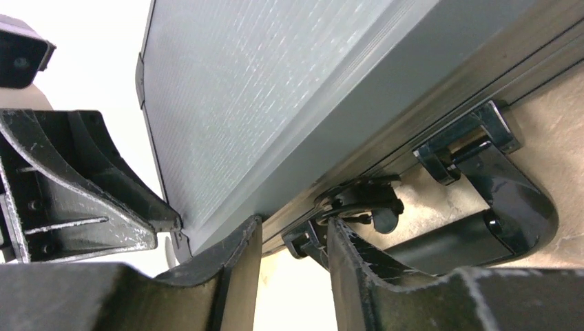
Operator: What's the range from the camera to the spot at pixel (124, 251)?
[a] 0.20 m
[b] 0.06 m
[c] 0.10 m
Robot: a
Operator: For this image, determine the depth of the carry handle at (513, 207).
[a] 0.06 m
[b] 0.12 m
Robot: b
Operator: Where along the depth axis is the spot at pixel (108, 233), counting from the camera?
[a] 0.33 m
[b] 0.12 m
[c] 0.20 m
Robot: c
